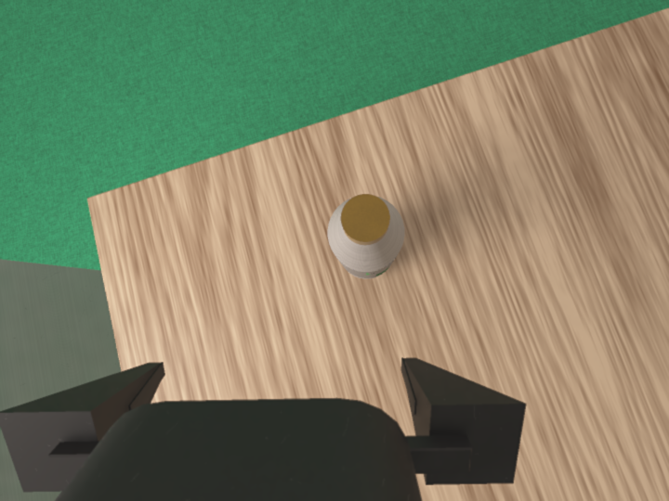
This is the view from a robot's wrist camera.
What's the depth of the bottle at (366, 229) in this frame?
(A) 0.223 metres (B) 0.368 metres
A
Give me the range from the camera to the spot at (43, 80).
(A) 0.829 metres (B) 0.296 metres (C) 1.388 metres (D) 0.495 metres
C
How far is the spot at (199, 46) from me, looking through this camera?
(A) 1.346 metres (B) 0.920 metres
A
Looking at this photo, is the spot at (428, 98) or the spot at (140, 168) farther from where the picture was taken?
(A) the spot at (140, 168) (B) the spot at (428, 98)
A
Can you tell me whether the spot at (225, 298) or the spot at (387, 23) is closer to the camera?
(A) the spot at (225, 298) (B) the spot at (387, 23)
A
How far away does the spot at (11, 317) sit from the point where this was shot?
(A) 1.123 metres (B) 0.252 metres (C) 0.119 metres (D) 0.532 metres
D
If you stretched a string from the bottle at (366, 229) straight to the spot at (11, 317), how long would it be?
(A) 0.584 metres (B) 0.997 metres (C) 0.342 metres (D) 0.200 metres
A
